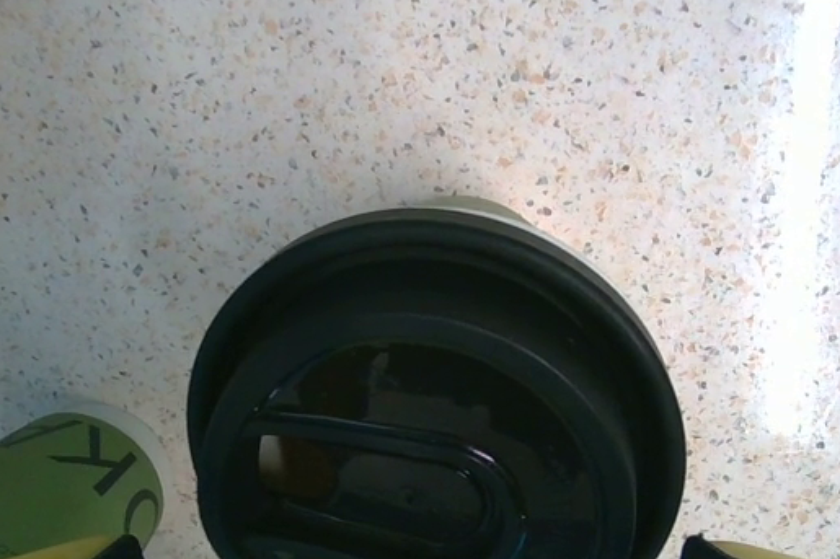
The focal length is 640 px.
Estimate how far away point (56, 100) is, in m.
0.216
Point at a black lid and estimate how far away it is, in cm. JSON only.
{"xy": [436, 432], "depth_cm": 10.1}
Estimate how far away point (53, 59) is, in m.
0.211
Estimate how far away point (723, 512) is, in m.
0.235
